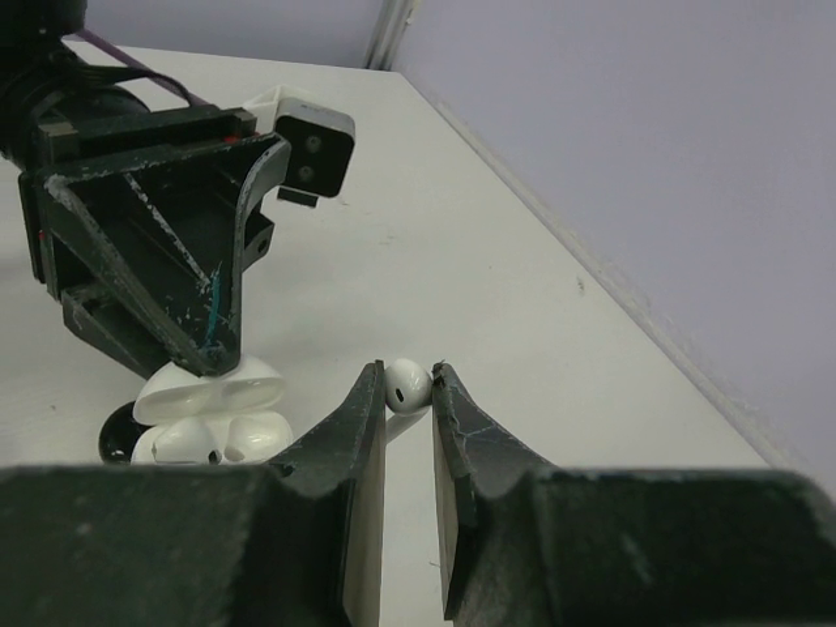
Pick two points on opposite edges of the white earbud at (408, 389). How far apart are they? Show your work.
True size: about 1.5 cm
Opposite edges: (408, 359), (408, 413)
Size in the image = 413 - 359 = 54 px
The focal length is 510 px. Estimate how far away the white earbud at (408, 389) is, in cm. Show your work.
Distance = focal length * true size / size in the image = 510 * 1.5 / 54 = 14.2 cm
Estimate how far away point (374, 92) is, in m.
0.705
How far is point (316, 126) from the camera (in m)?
0.253
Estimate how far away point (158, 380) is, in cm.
15.0
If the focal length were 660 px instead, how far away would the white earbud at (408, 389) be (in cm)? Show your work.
Distance = focal length * true size / size in the image = 660 * 1.5 / 54 = 18.3 cm
